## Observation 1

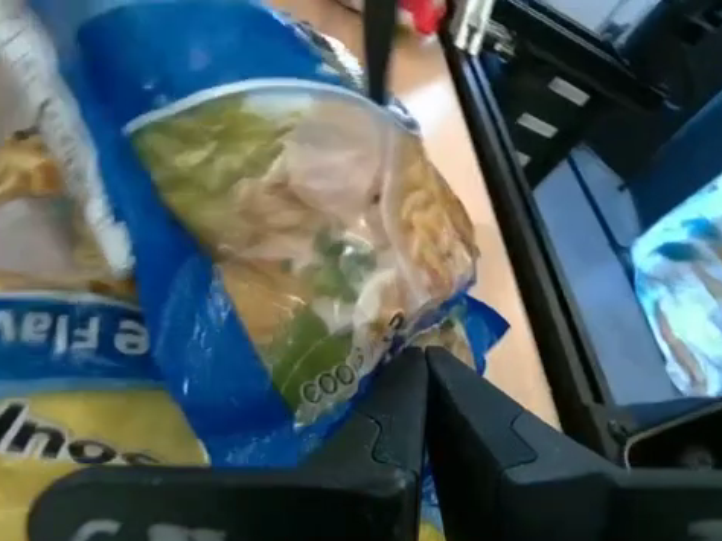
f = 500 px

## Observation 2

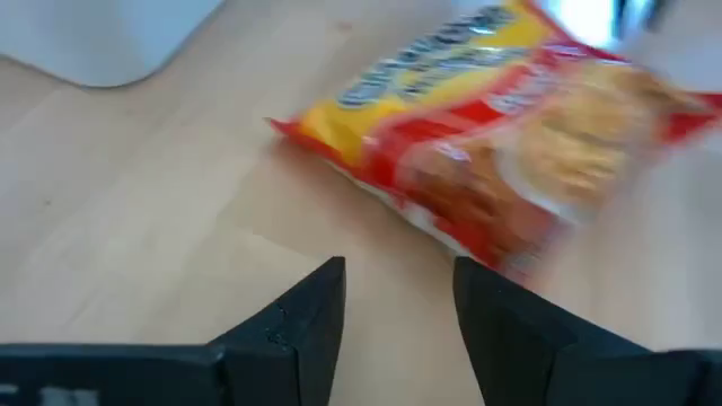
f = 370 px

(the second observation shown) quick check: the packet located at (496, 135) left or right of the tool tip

Right

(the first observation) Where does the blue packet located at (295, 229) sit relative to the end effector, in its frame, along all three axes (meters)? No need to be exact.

Left: 0.03 meters, then up: 0.03 meters, then forward: 0.00 meters

